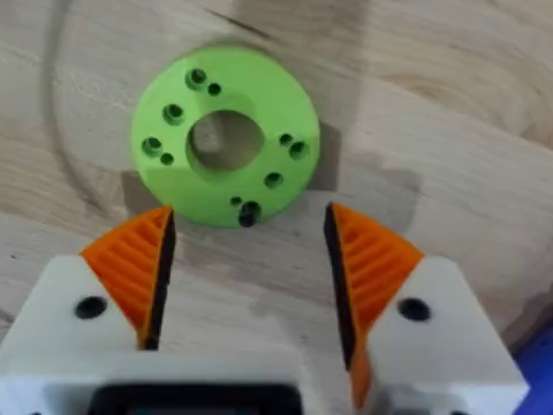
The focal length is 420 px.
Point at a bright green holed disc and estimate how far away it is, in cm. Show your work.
Pixel: (226, 78)
Edge pixels: (161, 73), (290, 202)
Apparent size = √((290 - 161)² + (202 - 73)²) = 182 px
True size ≈ 8.7 cm
Depth = focal length × true size / apparent size = 420 × 8.7 / 182 = 20.1 cm
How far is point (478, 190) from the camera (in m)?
0.233
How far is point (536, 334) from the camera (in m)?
0.280
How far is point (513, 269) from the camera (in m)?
0.258
